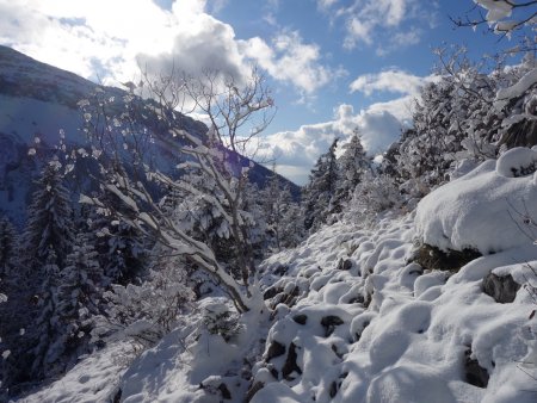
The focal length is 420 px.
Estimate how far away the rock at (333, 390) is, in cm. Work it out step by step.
Edge pixels: (334, 380), (332, 398)
Real size: about 22.0 cm
Size in the image = sqrt((334 - 332)^2 + (398 - 380)^2) = 18 px
Depth = focal length * real size / size in the image = 420 * 22.0 / 18 = 513.3 cm
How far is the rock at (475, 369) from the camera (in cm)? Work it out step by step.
Edge pixels: (463, 356), (487, 384)
Real size: about 35.4 cm
Size in the image = sqrt((487 - 463)^2 + (384 - 356)^2) = 37 px
Depth = focal length * real size / size in the image = 420 * 35.4 / 37 = 401.8 cm
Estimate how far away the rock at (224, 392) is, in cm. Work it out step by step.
Edge pixels: (220, 382), (229, 399)
Real size: about 32.2 cm
Size in the image = sqrt((229 - 220)^2 + (399 - 382)^2) = 19 px
Depth = focal length * real size / size in the image = 420 * 32.2 / 19 = 711.8 cm
